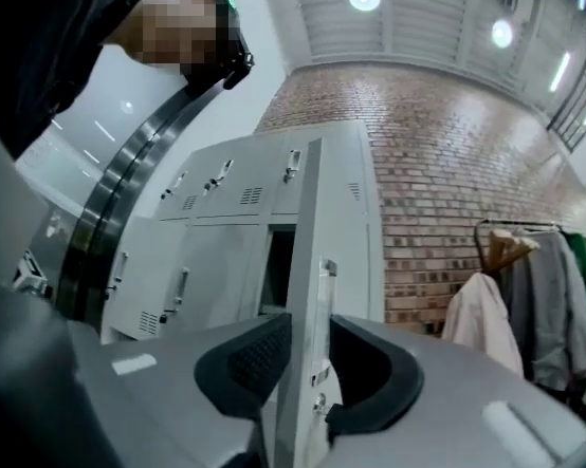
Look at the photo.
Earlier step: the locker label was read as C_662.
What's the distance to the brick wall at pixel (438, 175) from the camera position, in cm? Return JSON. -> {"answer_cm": 81.0}
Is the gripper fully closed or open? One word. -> Open
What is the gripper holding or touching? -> It has the edge of an open grey locker door between its jaws.
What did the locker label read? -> C_662
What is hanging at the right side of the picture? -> Clothes on a rack
